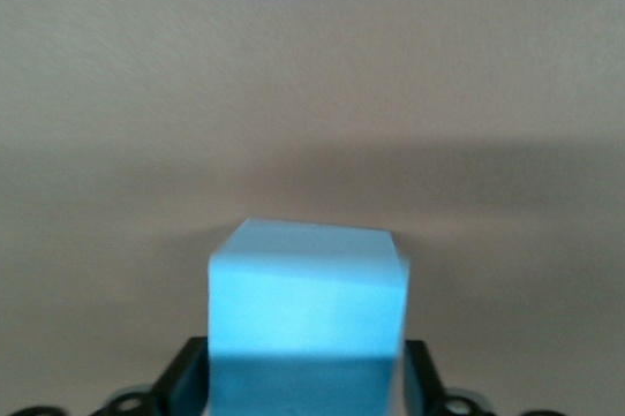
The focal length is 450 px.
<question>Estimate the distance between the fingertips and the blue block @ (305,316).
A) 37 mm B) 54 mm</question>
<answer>A</answer>
